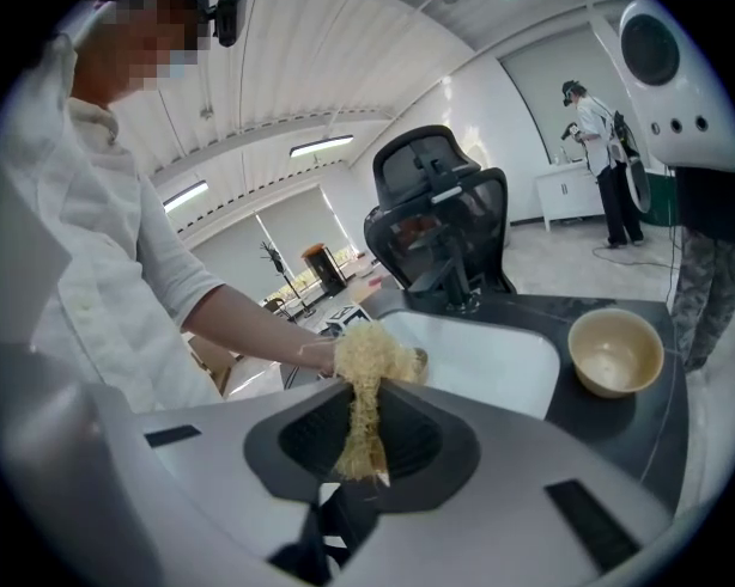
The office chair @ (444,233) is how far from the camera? From the lens, the office chair @ (444,233) is about 319 millimeters away.
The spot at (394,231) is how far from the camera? From the lens, the spot at (394,231) is about 519 millimeters away.
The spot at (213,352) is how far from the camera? From the lens, the spot at (213,352) is about 2701 millimeters away.
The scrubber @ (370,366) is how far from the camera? From the lens, the scrubber @ (370,366) is about 97 millimeters away.
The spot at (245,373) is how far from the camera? From the lens, the spot at (245,373) is about 2515 millimeters away.
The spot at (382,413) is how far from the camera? From the lens, the spot at (382,413) is about 98 millimeters away.
